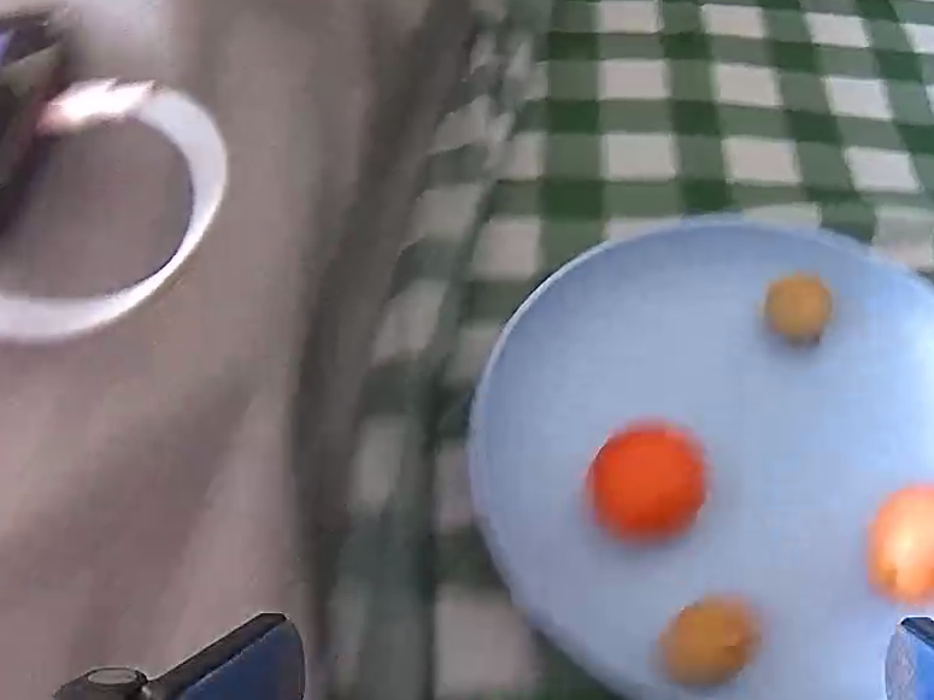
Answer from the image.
Grasp planning: width of the red-orange fruit @ (648, 481) (inches)? 1.5 inches
Depth-wise, the paler orange fruit @ (923, 541) or the light blue plate: which comes first? The paler orange fruit
Where along the depth axis is the red-orange fruit @ (648, 481), counting from the camera (inches)? 11.0 inches
